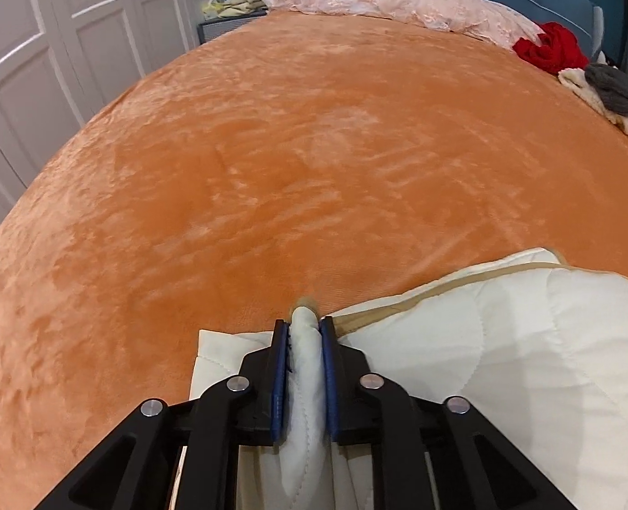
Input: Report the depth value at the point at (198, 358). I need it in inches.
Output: 4.7 inches, roughly.
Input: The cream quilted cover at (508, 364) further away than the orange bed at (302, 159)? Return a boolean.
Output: False
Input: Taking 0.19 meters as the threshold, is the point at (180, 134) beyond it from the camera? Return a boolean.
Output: True
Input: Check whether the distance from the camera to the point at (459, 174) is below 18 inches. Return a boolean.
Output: True
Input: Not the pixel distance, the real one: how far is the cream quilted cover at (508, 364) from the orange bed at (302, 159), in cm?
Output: 19.2 centimeters or so.
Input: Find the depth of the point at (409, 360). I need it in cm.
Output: It's about 11.7 centimeters away.
